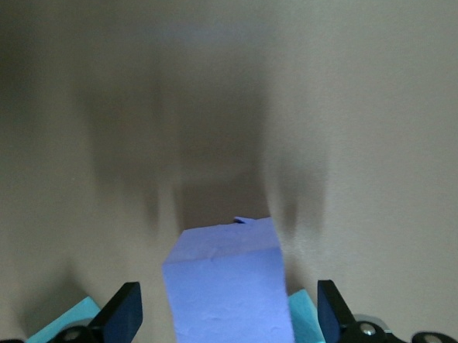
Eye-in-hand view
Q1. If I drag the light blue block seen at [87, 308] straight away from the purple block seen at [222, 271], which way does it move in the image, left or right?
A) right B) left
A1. B

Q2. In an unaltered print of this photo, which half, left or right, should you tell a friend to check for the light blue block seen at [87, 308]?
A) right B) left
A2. B

